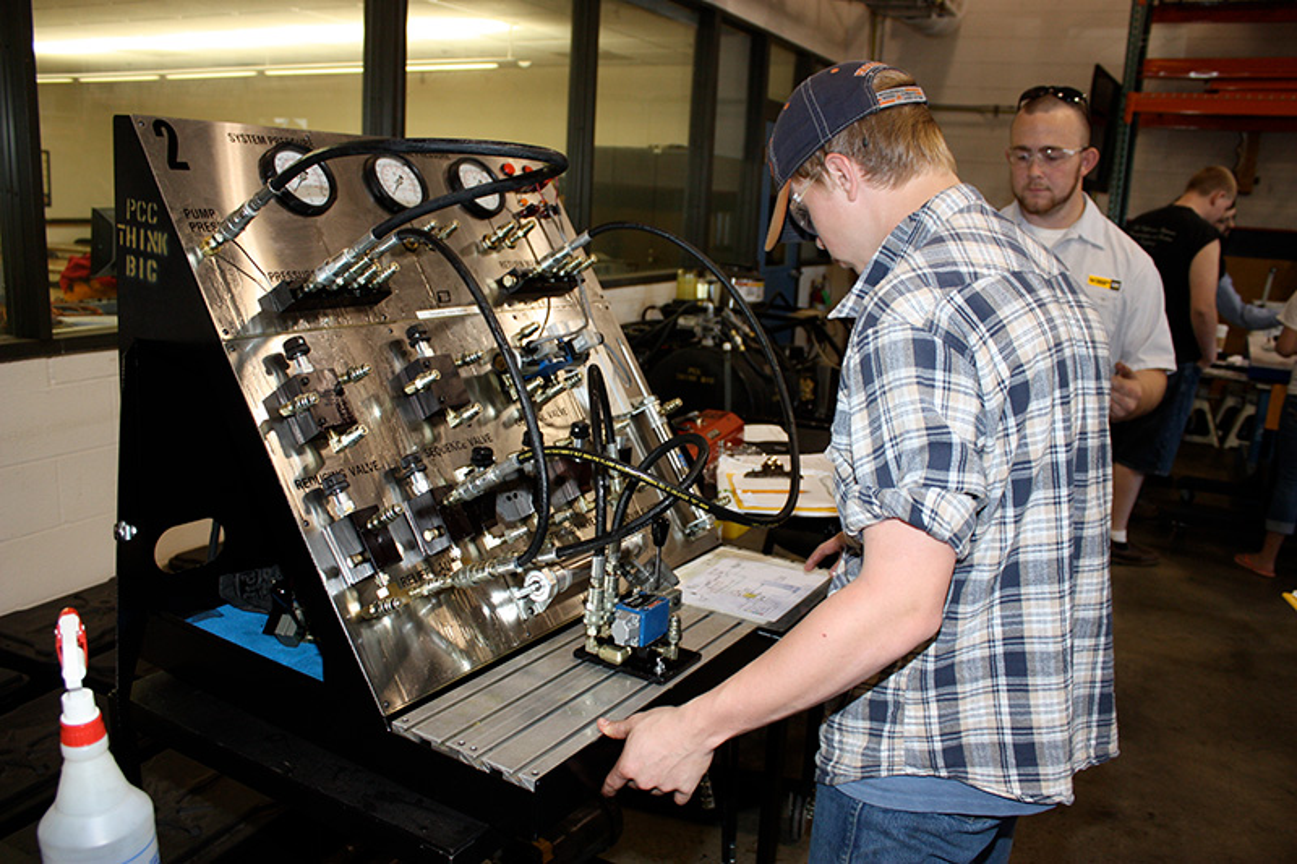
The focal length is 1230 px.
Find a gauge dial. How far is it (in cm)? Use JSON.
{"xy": [300, 185], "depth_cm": 156.0}
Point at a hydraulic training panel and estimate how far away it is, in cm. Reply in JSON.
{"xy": [383, 397], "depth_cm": 154.7}
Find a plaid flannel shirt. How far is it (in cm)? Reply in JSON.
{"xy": [984, 491], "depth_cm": 122.1}
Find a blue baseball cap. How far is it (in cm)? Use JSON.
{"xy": [821, 127], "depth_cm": 135.1}
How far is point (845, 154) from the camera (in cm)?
135.8
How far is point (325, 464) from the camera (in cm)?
144.3
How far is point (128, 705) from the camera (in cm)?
155.9
